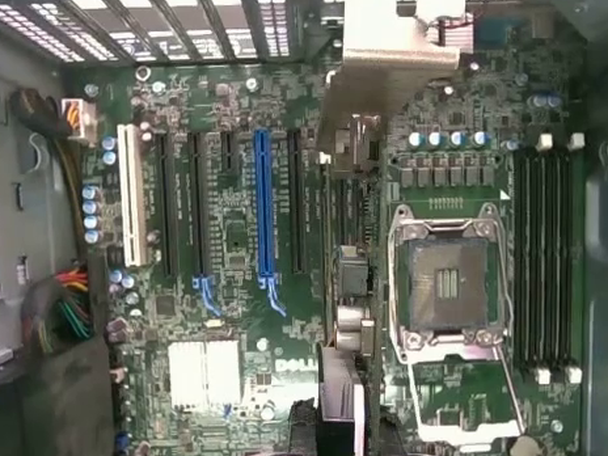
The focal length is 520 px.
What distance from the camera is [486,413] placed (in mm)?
332

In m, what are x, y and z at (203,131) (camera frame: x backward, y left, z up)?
(-0.331, 0.063, 0.060)

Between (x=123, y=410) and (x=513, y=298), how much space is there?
266 mm

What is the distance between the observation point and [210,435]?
333 millimetres

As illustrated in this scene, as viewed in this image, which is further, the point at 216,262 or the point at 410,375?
the point at 216,262

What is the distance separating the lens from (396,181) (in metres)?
0.33

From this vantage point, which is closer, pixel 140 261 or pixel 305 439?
pixel 305 439

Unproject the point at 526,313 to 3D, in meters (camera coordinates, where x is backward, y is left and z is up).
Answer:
(-0.329, -0.145, -0.056)

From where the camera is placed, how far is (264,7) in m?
0.25

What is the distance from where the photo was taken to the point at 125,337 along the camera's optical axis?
0.33 metres

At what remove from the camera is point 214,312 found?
31.8cm

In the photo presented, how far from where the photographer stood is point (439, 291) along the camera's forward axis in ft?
1.08

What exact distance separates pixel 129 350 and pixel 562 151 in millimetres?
305

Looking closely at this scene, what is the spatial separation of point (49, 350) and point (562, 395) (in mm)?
316

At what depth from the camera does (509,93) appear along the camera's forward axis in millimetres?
330

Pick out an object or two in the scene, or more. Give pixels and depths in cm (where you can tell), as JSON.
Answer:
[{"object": "gpu", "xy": [351, 270]}, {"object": "CPU socket", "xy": [446, 278], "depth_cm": 33.0}]

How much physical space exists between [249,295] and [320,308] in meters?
0.05

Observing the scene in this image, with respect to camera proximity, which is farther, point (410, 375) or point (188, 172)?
point (188, 172)
